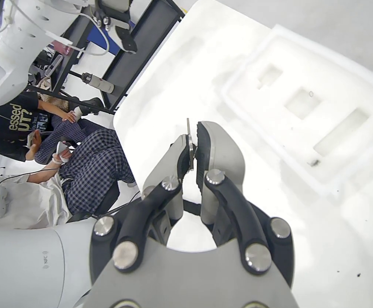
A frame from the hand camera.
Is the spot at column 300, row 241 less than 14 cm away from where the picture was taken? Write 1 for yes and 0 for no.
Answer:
0
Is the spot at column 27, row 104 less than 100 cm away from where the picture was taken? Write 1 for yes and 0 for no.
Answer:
0
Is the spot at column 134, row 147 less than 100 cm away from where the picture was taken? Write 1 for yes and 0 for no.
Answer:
1
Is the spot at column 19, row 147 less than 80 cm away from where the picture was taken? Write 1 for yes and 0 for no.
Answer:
0
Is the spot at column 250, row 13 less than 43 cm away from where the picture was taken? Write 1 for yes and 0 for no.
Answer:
0
